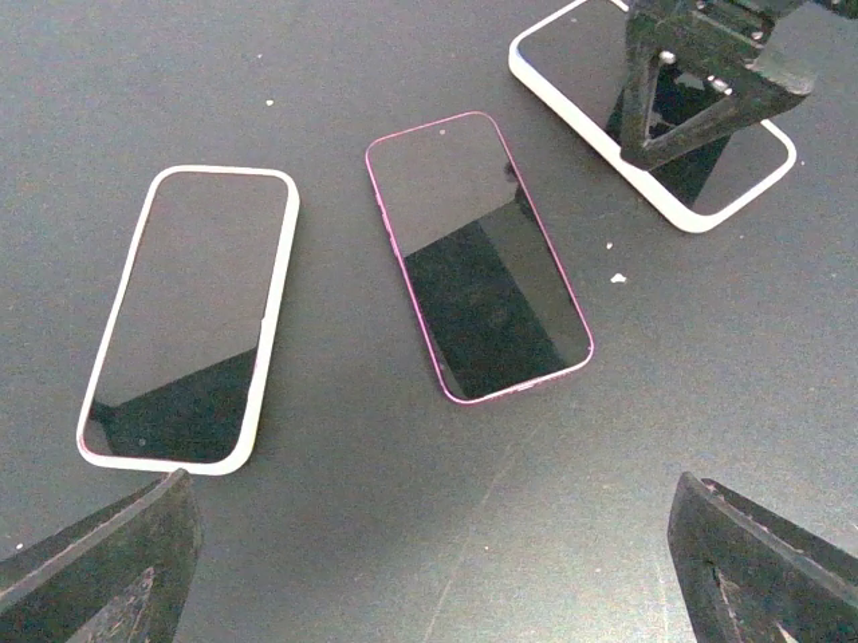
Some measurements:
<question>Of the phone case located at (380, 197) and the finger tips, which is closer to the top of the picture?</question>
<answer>The phone case located at (380, 197).</answer>
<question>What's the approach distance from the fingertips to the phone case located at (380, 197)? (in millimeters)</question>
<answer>193 millimeters.</answer>
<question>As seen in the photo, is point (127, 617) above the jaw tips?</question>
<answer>No.</answer>
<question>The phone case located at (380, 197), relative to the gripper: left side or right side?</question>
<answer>Left.</answer>
